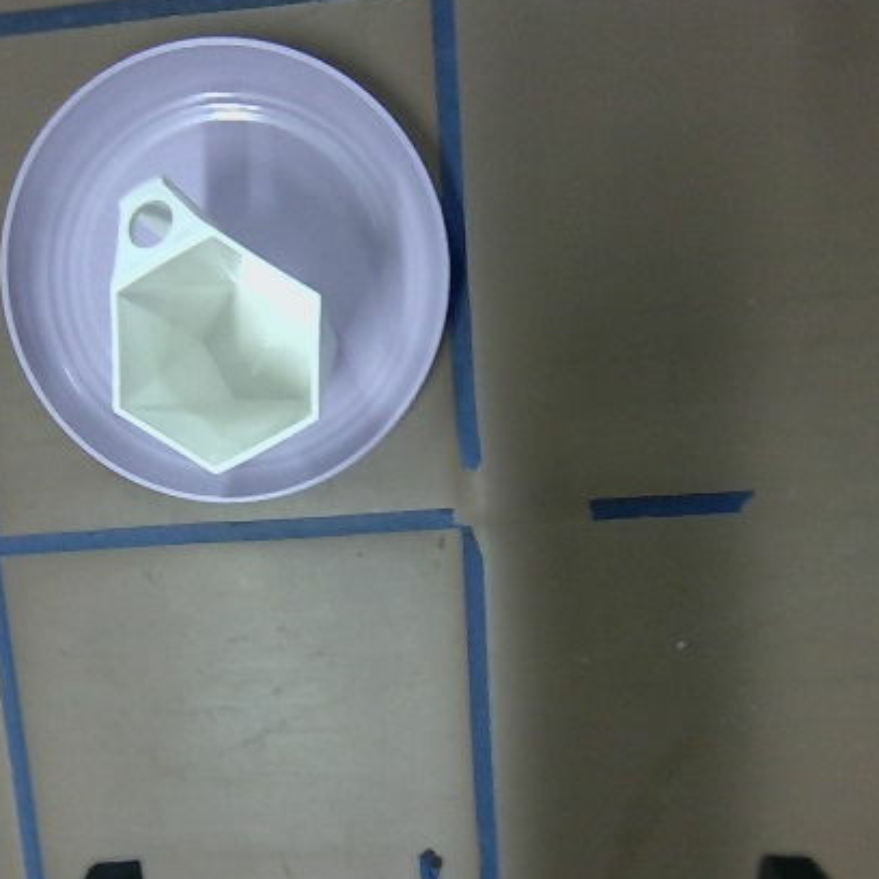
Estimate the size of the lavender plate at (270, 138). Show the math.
Real span ≈ 19.8 cm
Edge pixels: (224, 39), (224, 500)
Span in the image = 500 - 39 = 461 px
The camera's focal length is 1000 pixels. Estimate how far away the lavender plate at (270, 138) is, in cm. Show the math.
Distance = focal length × real span / span in the image = 1000 × 19.8 / 461 = 43.0 cm
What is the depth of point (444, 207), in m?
0.445
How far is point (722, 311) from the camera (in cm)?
44.4
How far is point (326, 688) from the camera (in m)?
0.496
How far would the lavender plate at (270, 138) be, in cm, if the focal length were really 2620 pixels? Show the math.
Distance = focal length × real span / span in the image = 2620 × 19.8 / 461 = 112.5 cm
